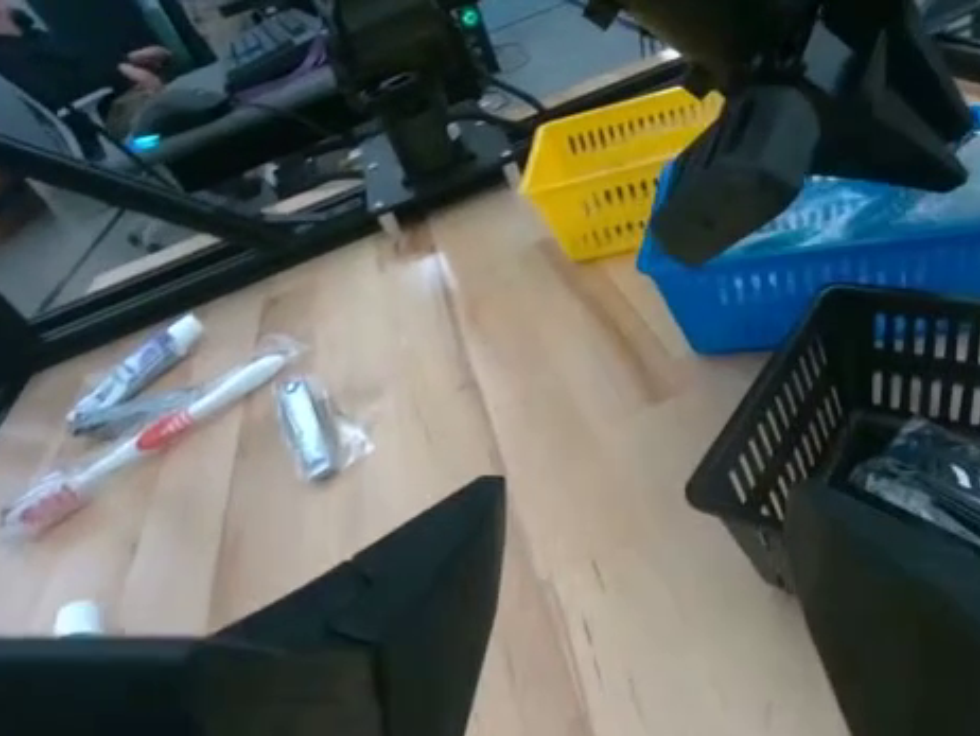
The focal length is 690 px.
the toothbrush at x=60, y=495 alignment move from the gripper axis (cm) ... 29.8 left and 12.9 down
